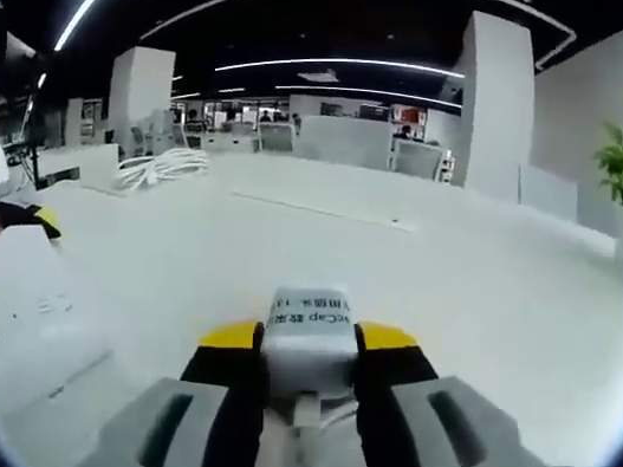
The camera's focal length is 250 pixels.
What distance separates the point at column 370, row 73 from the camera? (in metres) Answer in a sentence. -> The point at column 370, row 73 sits 3.924 m from the camera.
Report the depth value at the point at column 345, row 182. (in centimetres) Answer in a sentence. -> Along the camera's viewing axis, the point at column 345, row 182 is 56.3 cm out.
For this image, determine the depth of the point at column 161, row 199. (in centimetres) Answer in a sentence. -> From the viewpoint of this photo, the point at column 161, row 199 is 33.2 cm away.
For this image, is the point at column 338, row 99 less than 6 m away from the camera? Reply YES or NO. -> YES
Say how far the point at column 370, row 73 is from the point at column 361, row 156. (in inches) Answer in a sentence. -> The Euclidean distance from the point at column 370, row 73 to the point at column 361, row 156 measures 156.3 in.
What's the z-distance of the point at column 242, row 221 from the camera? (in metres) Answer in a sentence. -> The depth of the point at column 242, row 221 is 0.288 m.
